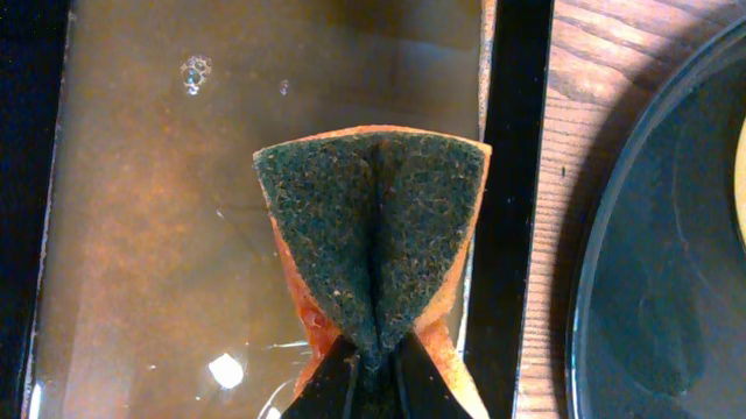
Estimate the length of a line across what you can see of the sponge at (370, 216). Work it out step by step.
Physical size: about 5.8 cm
Edges: (368, 375), (372, 126)
Size in the image = sqrt((372 - 368)^2 + (375 - 126)^2) = 249 px
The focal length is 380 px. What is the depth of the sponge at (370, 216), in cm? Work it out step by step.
Distance from the camera = focal length * physical size / size in the image = 380 * 5.8 / 249 = 8.9 cm
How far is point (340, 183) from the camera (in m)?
0.088
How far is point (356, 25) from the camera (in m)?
0.162
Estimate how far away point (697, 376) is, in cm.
19.3
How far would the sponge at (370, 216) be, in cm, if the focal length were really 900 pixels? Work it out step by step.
Distance from the camera = focal length * physical size / size in the image = 900 * 5.8 / 249 = 21.0 cm
